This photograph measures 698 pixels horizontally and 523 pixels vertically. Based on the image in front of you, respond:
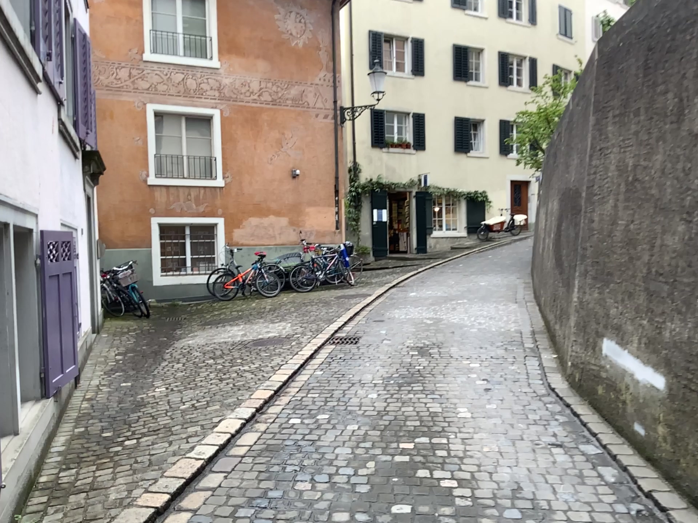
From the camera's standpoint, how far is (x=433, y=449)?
11.6ft

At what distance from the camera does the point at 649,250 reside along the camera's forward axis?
359cm

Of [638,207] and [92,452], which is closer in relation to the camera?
[92,452]

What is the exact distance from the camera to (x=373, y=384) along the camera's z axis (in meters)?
4.94

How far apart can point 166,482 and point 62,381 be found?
1369 mm

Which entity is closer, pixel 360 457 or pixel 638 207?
pixel 360 457

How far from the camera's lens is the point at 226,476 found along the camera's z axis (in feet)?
10.4

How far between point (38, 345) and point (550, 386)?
380cm

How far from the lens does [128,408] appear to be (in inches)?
179

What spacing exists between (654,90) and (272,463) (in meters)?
3.32

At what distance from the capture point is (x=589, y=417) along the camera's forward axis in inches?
158

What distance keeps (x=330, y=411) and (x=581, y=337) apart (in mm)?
2139

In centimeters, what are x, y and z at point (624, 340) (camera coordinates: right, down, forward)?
(187, 52, 386)

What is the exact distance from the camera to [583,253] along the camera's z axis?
4891 mm

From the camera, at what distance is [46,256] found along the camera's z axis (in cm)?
376

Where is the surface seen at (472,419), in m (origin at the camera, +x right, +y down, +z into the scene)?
(0.89, 1.09, 4.01)

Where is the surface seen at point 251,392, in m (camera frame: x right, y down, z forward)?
(-0.75, 1.07, 4.73)

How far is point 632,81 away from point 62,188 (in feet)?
14.0

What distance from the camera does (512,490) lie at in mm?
2984

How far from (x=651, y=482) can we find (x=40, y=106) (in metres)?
4.29
